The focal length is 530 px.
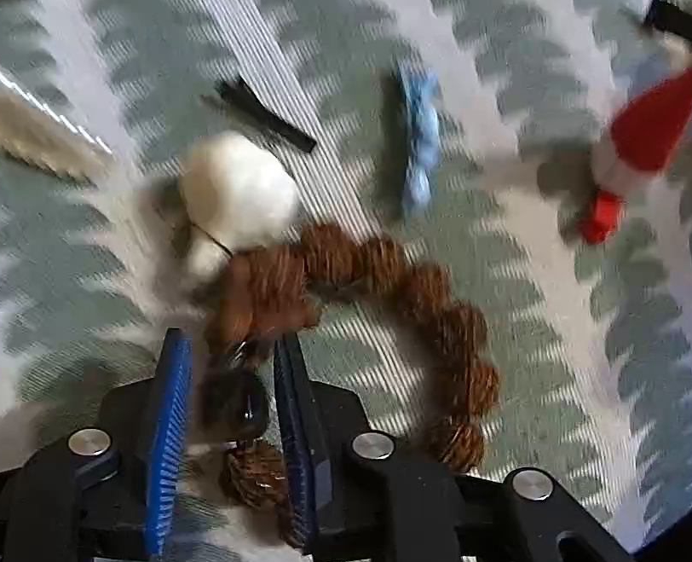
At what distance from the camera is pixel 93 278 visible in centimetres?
14.8

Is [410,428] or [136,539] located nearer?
[136,539]

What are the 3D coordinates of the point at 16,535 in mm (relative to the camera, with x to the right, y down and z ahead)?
(-40, 35, 53)

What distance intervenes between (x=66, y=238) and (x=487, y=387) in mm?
138

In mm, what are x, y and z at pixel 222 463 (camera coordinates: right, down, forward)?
(-32, 52, 139)

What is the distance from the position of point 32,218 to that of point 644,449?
0.783 feet

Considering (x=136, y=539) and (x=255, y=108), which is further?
(x=255, y=108)

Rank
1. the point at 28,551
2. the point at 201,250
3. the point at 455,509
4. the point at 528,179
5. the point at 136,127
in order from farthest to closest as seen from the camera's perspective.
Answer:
the point at 528,179 → the point at 136,127 → the point at 201,250 → the point at 455,509 → the point at 28,551

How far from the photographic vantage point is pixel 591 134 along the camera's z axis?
186 millimetres

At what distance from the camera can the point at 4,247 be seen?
14.3 cm

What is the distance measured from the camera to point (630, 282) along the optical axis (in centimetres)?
18.3

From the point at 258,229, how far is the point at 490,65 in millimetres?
112

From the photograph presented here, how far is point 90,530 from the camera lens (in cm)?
6.3

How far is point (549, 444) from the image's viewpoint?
6.64 inches

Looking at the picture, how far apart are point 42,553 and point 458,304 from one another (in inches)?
4.98

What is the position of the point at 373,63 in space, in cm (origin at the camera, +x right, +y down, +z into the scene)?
(1.2, -7.6, 17.7)

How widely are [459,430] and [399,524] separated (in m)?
0.09

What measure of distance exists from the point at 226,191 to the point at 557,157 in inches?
4.89

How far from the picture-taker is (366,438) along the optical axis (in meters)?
0.09

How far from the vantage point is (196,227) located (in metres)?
0.14

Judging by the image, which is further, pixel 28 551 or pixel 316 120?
pixel 316 120

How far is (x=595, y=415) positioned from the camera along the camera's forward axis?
0.17 metres

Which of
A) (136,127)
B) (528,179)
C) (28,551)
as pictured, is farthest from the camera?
(528,179)
